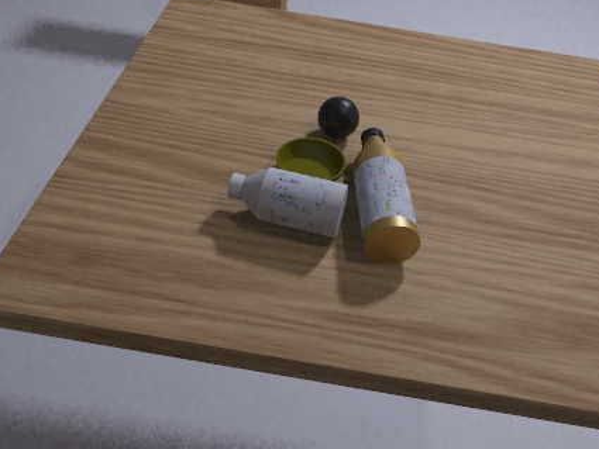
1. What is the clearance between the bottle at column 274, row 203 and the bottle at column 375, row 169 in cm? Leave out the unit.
1.2
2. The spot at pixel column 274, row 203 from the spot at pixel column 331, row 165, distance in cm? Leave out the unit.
14.6
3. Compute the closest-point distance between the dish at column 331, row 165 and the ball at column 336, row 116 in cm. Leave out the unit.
2.3
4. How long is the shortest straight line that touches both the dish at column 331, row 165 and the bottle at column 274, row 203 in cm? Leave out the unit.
1.1
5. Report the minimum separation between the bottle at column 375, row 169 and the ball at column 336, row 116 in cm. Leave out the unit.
2.2
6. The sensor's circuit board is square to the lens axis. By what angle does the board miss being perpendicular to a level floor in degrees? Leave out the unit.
45
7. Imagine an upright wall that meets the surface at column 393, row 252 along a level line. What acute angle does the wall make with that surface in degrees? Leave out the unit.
0
